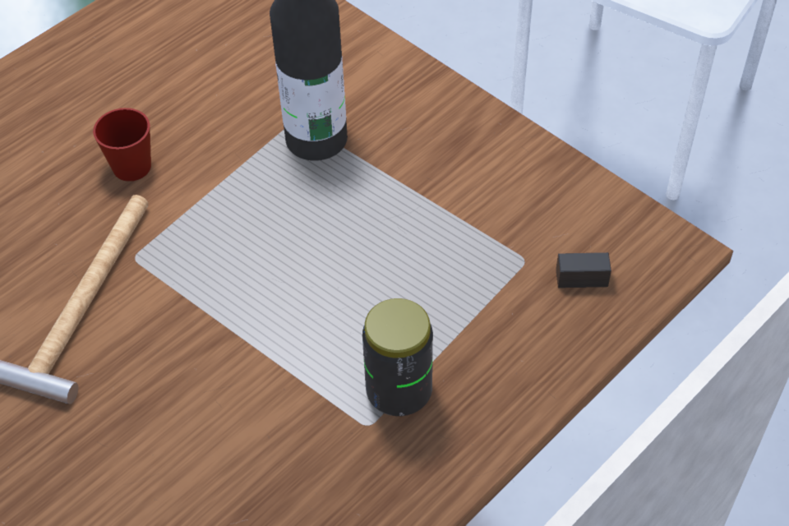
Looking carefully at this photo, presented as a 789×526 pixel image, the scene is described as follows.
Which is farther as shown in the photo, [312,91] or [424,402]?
[312,91]

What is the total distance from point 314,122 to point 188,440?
1.535 ft

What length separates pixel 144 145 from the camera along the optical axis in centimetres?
167.8

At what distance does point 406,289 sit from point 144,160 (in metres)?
0.408

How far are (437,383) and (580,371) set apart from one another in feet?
0.574

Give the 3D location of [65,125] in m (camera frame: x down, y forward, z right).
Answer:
(-0.197, 1.793, -0.472)

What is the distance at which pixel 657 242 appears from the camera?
1.644 m

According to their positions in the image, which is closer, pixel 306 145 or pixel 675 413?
pixel 675 413

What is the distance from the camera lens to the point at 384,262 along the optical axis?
5.352ft

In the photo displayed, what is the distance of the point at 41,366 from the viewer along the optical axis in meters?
1.514

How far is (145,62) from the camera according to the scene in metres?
1.868

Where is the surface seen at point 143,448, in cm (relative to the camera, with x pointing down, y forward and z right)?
(21.8, 147.0, -29.5)

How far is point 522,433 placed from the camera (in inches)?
58.02

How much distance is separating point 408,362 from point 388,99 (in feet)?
1.784

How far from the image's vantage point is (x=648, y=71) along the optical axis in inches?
112.39

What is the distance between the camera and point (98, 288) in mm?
1598

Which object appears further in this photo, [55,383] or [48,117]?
[48,117]
